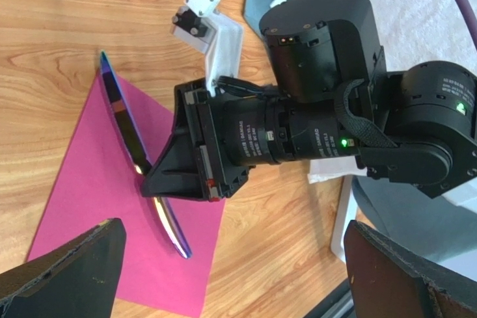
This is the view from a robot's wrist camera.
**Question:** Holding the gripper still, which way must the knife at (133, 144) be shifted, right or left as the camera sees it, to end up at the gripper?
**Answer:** Right.

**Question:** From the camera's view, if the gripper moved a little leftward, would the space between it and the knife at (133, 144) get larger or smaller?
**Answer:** Smaller.

